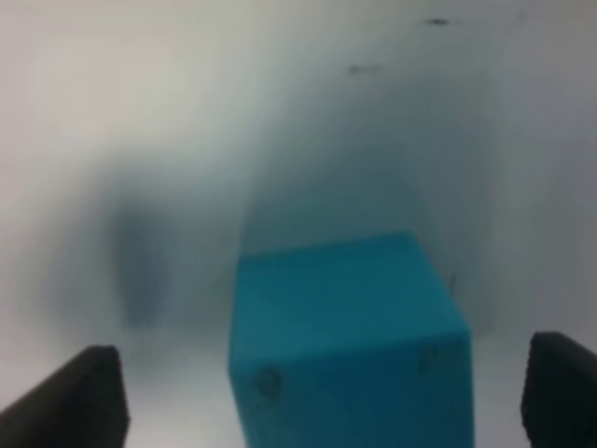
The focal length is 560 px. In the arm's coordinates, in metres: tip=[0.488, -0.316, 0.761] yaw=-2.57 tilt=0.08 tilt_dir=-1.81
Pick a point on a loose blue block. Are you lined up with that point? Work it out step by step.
Loose blue block: pixel (350, 336)
Going straight down, the gripper lands at: (318, 371)
Error right in the picture ≈ 0.003 m
Error up in the picture ≈ 0.022 m
Picture right, in the arm's axes = (cos(yaw), sin(yaw)) = (cos(-2.57), sin(-2.57)) = (-0.841, -0.541)
Picture up, in the arm's axes = (-sin(yaw), cos(yaw)) = (0.541, -0.841)
Move = error right × picture right + error up × picture up = 0.003 × (-0.841, -0.541) + 0.022 × (0.541, -0.841) = (0.009, -0.020) m
Goal = tip + move = (0.488, -0.316) + (0.009, -0.020) = (0.497, -0.336) m
Length of the move = √(0.009² + (-0.020)²) = 0.022 m
Lined up (within 0.02 m)? 0.022 ≥ 0.02, so no
